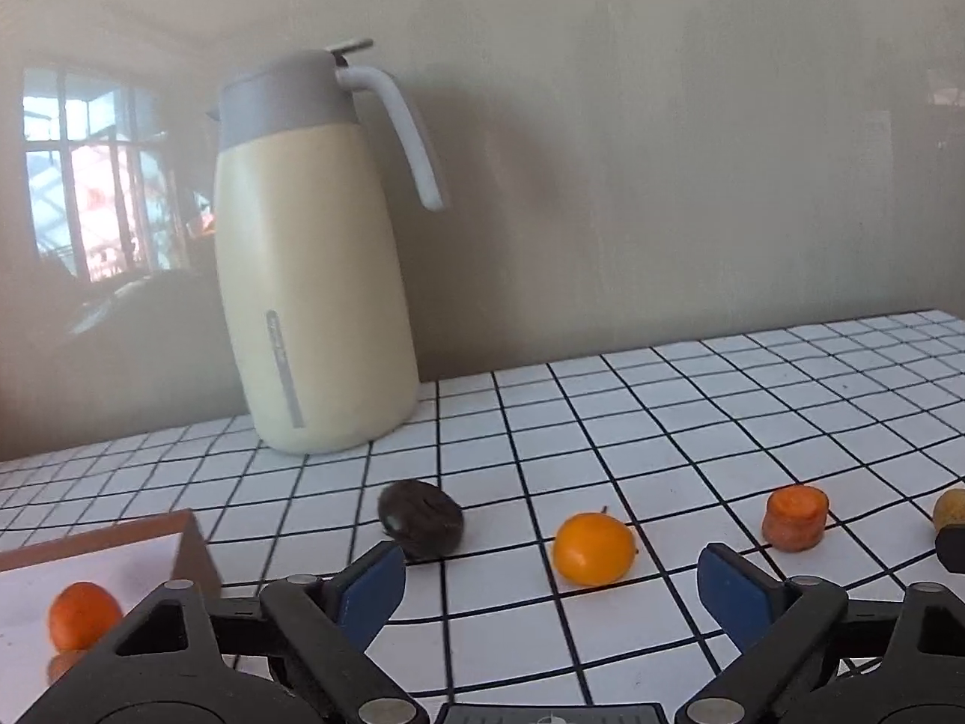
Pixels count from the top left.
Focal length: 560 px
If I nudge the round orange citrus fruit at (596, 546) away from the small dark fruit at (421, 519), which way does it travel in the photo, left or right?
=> right
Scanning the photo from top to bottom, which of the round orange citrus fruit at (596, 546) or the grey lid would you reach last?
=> the round orange citrus fruit
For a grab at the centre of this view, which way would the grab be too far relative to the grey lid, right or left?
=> right
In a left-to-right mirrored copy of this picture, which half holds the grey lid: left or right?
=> right
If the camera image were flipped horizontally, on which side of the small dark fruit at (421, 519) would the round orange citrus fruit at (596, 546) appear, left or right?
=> left
